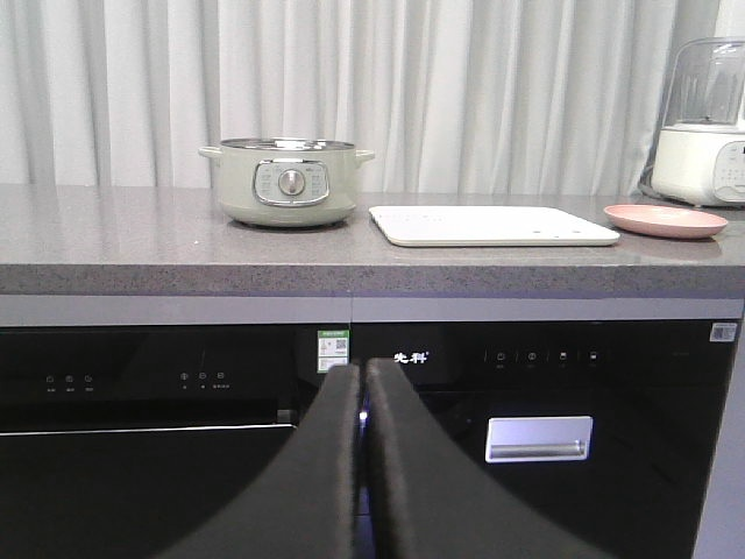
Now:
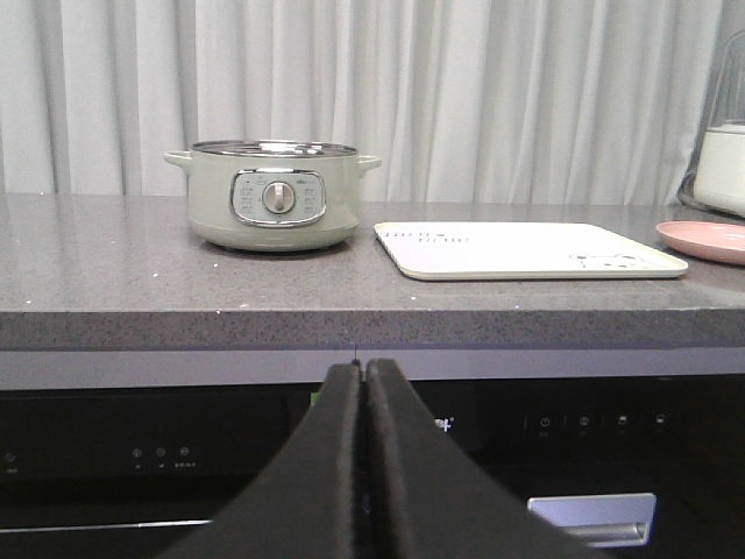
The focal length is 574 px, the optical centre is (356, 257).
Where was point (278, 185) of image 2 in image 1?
[291, 172]
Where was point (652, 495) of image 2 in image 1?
[589, 418]
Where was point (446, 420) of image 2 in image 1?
[422, 354]
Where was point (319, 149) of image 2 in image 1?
[324, 145]
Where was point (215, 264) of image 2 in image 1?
[242, 236]
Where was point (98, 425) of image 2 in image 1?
[156, 353]
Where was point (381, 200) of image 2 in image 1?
[378, 191]
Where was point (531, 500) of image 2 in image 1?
[491, 420]
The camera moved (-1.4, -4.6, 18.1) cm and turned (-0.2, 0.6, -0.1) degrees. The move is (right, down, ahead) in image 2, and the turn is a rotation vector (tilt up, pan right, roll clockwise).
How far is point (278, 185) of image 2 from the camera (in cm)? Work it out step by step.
In image 1: (291, 172)
Lens distortion: small
With the camera's turn undone = (291, 172) rotated by (0.2, -0.6, 0.1) degrees = (285, 170)
Shift in y = 170 − 185 = -15 px
Pixels from centre = 170 − 257 = -87 px
Depth = (focal length × move down − pixels from centre × move ahead) ÷ shift = (574 × (-4.6) − (-87) × 18.1) ÷ (-15) = (-2640.4 − (-1574.7)) ÷ (-15) = -1065.7 ÷ (-15) = 71.0 cm
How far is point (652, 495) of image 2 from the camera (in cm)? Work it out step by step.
In image 1: (589, 418)
Lens distortion: small
With the camera's turn undone = (589, 418) rotated by (0.2, -0.6, 0.1) degrees = (582, 416)
Shift in y = 416 − 495 = -79 px
Pixels from centre = 416 − 257 = 159 px
Depth = (focal length × move down − pixels from centre × move ahead) ÷ shift = (574 × (-4.6) − 159 × 18.1) ÷ (-79) = (-2640.4 − 2877.9) ÷ (-79) = -5518.3 ÷ (-79) = 69.9 cm
